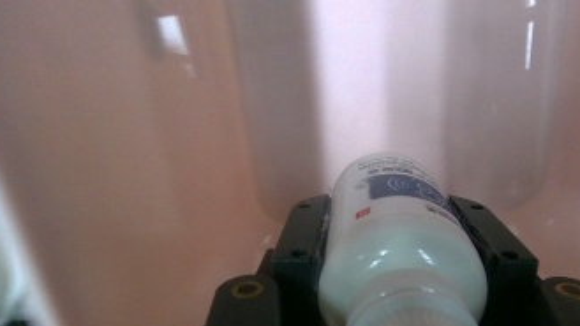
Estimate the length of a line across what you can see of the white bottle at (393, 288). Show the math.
True size ≈ 3.2 cm
Edge pixels: (319, 291), (485, 286)
Apparent size = √((485 − 319)² + (291 − 286)²) = 166 px
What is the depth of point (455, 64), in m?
0.17
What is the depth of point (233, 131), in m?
0.18
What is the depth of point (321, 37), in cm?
16.5
